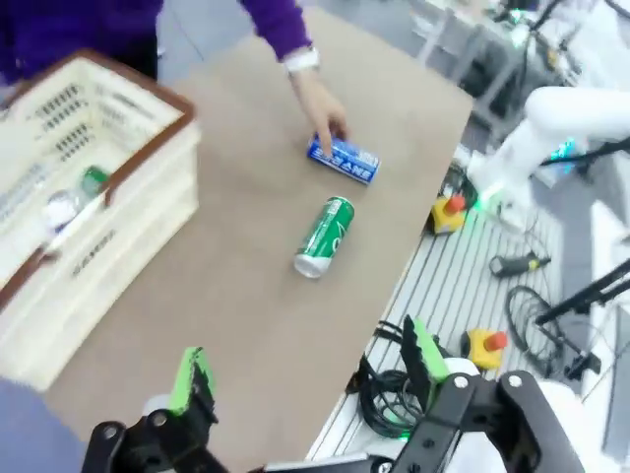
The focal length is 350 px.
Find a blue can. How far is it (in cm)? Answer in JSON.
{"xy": [344, 161], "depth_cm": 63.8}
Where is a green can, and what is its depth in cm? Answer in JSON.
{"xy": [325, 237], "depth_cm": 53.3}
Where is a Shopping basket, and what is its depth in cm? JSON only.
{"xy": [149, 188], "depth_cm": 36.0}
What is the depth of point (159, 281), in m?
0.47
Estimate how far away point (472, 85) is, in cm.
225.0
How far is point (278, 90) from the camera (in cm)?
73.7
